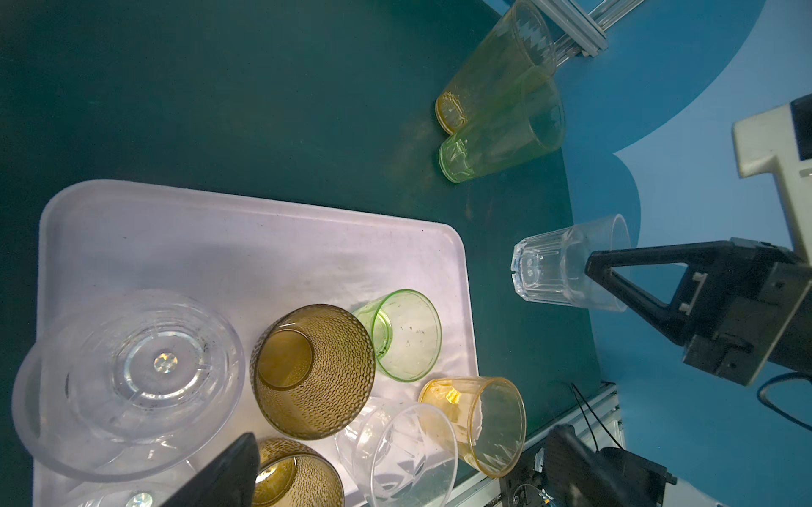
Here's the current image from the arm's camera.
how much distance between gripper fingers and the tray near [260, 257]
[mm]
208

